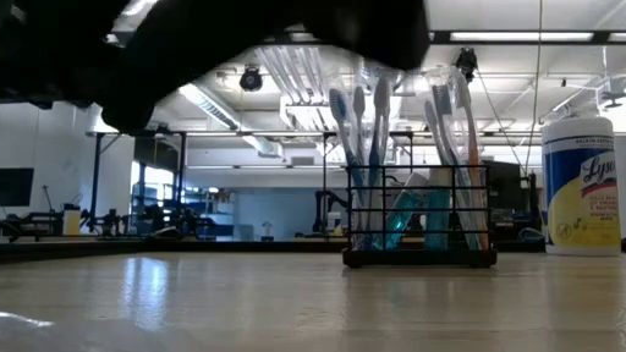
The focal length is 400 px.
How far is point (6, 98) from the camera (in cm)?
39.6
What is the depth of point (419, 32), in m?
0.16
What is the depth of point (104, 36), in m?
0.43
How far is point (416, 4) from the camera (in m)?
0.14
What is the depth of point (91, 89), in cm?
37.6
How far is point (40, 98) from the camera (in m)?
0.39
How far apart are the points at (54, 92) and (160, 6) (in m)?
0.37
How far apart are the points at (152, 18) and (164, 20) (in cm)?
0.4
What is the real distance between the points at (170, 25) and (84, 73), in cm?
34.4
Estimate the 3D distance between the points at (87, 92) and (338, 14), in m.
0.31
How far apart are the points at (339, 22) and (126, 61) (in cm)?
11.0
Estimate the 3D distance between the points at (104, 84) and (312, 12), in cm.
5.8
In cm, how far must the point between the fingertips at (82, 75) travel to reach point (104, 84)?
0.8
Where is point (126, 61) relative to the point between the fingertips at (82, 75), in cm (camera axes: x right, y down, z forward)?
0.5, -0.6, 0.8
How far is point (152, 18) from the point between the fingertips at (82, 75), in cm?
2.4
